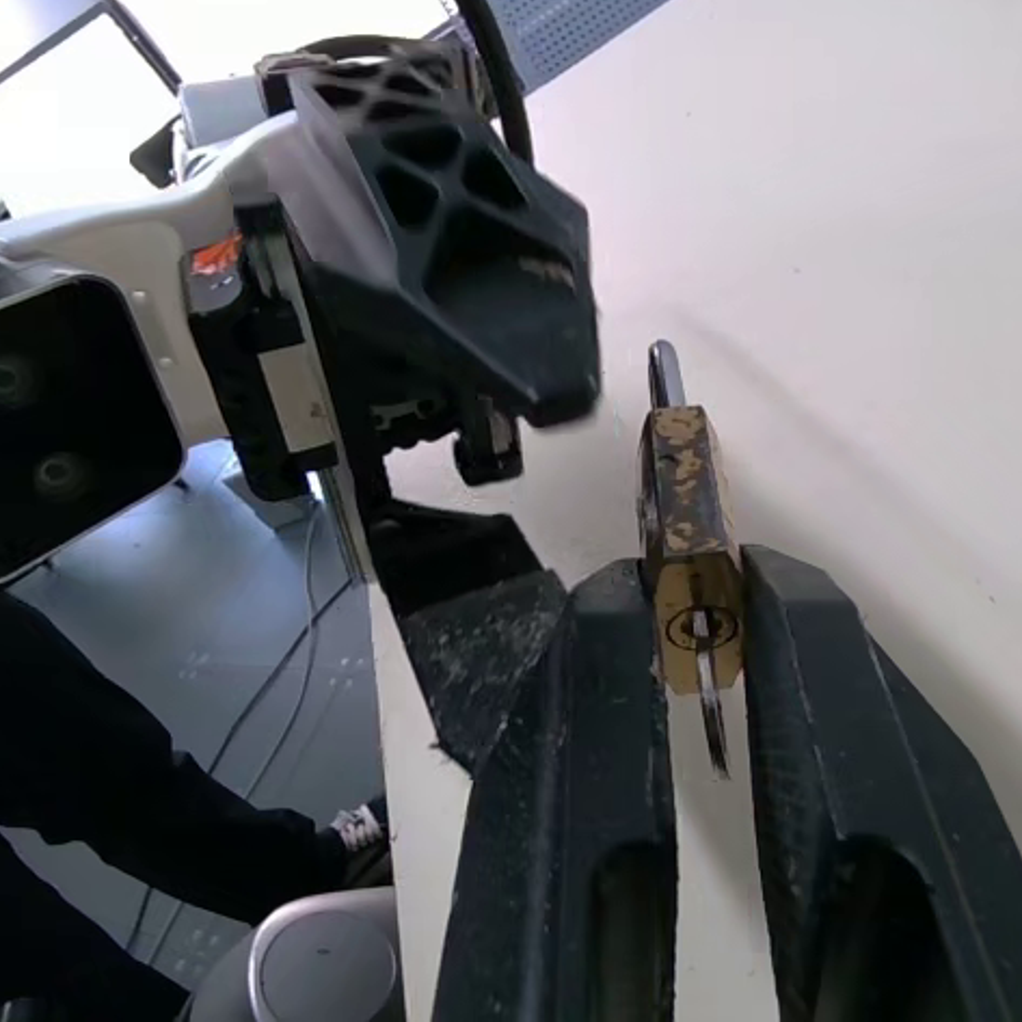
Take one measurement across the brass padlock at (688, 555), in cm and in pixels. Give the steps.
Actual size ≈ 1.0 cm
Opposite edges: (644, 563), (738, 548)
Size in pixels = sqrt((738 - 644)^2 + (563 - 548)^2) = 95 px
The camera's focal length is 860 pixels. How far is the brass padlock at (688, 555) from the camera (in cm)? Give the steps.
Distance from the camera = focal length * actual size / size in pixels = 860 * 1.0 / 95 = 9.1 cm
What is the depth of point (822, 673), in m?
0.070
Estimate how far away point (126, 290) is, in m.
0.140
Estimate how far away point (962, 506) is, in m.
0.226
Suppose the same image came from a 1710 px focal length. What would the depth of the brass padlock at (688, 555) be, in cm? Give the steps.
Distance from the camera = focal length * actual size / size in pixels = 1710 * 1.0 / 95 = 18.0 cm
